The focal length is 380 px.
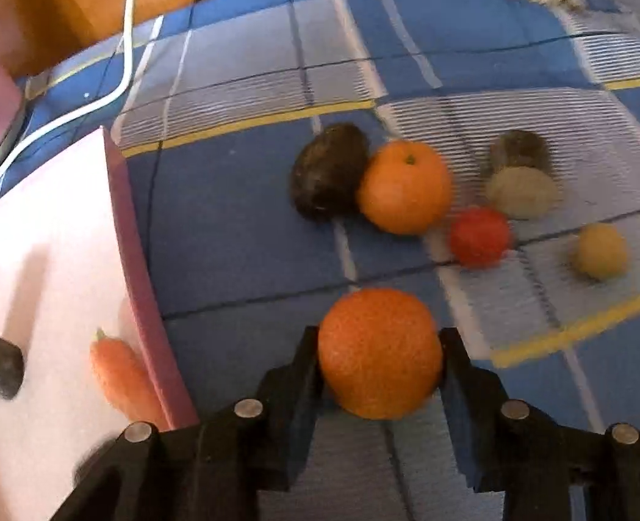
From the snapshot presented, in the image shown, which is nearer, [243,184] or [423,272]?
[423,272]

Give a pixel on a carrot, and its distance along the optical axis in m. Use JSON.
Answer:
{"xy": [122, 377], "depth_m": 0.120}

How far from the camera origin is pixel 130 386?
11.8 centimetres

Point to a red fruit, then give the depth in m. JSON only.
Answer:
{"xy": [479, 236], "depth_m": 0.133}

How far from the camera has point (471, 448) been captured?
0.064 m

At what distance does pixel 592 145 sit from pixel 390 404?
0.630ft

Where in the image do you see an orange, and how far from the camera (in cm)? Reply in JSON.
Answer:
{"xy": [379, 352], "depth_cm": 9.2}

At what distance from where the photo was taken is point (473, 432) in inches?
2.61

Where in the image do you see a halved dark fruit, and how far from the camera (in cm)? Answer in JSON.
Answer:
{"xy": [519, 173], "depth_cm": 13.4}

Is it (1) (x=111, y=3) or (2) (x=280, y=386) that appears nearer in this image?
(2) (x=280, y=386)

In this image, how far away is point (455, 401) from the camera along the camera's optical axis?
8.2cm

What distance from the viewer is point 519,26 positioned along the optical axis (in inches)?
8.32

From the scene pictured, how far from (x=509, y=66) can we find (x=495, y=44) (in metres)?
0.027

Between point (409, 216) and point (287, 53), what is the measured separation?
0.169 m

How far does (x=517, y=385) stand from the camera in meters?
0.122

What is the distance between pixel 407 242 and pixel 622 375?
0.369 feet

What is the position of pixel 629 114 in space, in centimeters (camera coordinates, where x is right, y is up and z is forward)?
(21.1, 10.0, 17.9)

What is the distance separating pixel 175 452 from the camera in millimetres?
71

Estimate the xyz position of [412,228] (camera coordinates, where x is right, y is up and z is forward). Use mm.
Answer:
(37, 13, 147)

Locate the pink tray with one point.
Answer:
(35, 240)

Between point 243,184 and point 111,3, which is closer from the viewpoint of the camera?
point 243,184

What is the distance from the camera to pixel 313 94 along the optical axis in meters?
0.210
